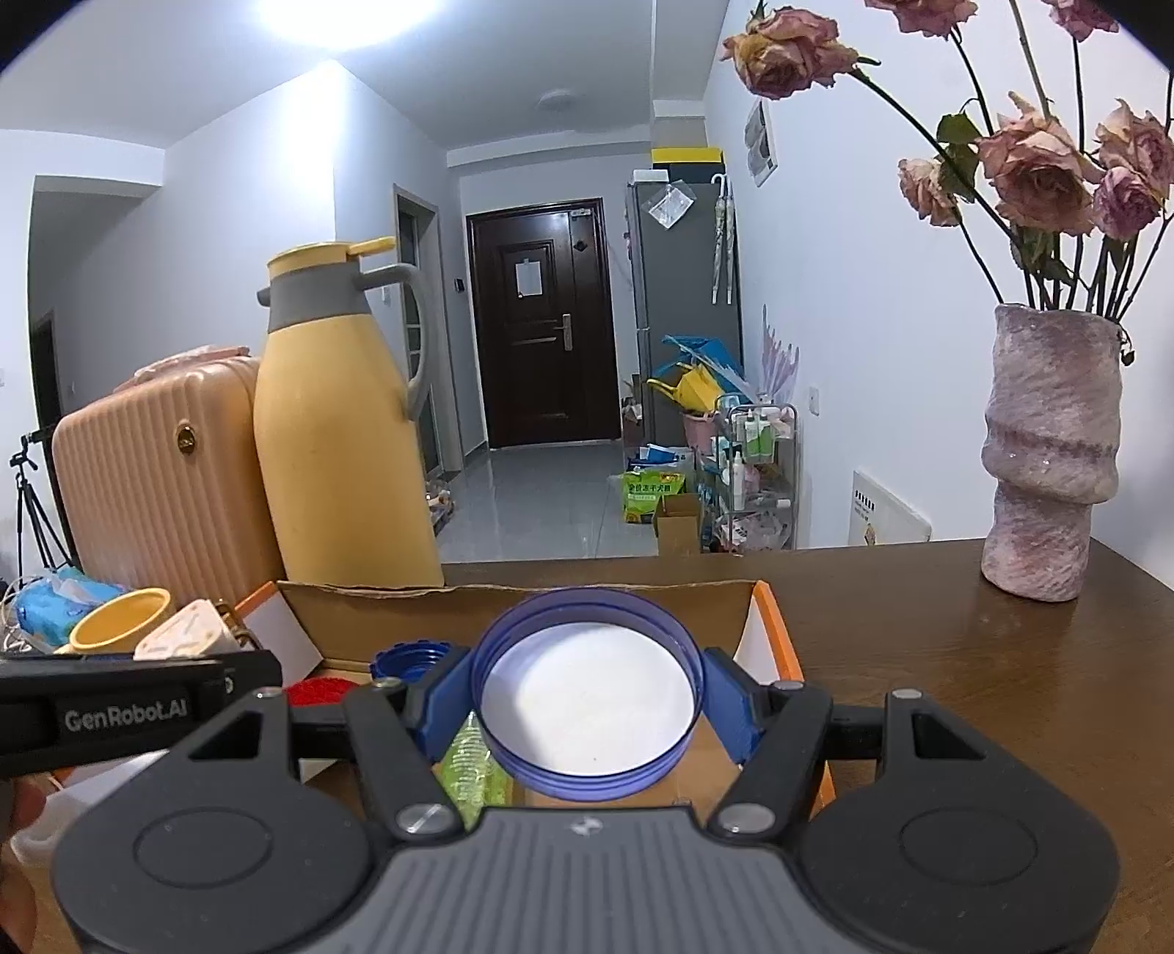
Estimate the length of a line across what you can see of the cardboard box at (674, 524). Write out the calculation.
Physical span ≈ 17.7 cm
Edge pixels: (654, 524), (701, 524)
Span in the image = 701 - 654 = 47 px
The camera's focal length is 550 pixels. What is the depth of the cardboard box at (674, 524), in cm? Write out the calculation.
Depth = focal length × physical span / span in the image = 550 × 17.7 / 47 = 207.1 cm
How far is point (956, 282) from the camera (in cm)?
72.0
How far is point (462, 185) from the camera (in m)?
3.885
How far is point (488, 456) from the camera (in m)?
4.560
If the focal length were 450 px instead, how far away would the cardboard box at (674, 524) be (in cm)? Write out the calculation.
Depth = focal length × physical span / span in the image = 450 × 17.7 / 47 = 169.5 cm
